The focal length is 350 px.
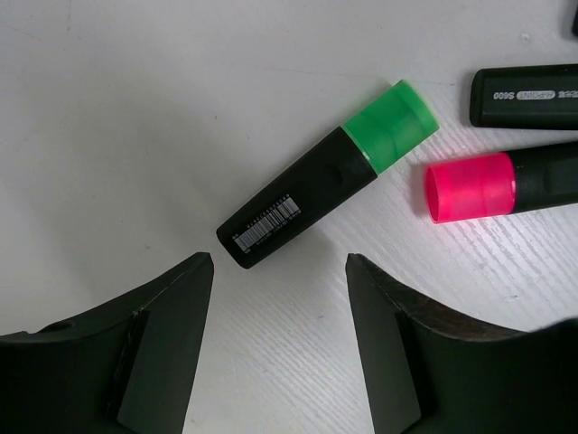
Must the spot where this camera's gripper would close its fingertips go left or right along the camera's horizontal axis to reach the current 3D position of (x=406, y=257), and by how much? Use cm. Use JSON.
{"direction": "right", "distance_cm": 6.1}

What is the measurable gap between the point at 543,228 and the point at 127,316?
17.6cm

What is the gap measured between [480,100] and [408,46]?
0.127ft

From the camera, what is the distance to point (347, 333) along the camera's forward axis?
175 mm

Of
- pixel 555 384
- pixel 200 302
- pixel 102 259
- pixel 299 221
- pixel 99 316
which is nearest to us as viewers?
pixel 555 384

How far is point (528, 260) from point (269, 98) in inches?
5.63

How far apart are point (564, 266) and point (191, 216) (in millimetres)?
179

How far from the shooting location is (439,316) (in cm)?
8.0

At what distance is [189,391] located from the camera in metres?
0.117

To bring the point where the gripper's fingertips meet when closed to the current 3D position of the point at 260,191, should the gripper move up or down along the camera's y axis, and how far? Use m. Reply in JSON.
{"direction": "up", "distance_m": 0.031}

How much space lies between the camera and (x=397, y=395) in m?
0.078

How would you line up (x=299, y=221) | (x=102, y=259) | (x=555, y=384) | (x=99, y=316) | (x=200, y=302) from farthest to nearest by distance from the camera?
(x=102, y=259) > (x=299, y=221) > (x=200, y=302) > (x=99, y=316) > (x=555, y=384)

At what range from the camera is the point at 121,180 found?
16.7cm

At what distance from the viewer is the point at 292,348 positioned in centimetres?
17.8

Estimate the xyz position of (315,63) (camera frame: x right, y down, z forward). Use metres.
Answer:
(0.011, -0.070, 0.155)

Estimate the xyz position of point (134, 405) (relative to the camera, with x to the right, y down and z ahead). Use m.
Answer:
(-0.035, 0.041, 0.078)

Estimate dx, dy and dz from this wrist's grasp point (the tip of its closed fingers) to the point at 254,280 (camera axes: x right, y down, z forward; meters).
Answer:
(-0.012, 0.012, 0.024)

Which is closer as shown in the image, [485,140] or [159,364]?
[159,364]

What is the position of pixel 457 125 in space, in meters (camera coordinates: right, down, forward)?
(0.074, -0.043, 0.157)

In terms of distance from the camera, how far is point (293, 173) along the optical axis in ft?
0.501

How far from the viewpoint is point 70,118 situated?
163mm

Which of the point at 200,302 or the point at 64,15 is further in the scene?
the point at 64,15

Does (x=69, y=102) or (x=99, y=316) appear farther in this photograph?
(x=69, y=102)

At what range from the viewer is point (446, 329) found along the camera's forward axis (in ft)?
0.228

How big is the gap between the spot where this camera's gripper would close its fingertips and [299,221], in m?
0.020

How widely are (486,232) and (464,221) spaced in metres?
0.012

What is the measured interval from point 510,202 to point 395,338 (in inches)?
4.00
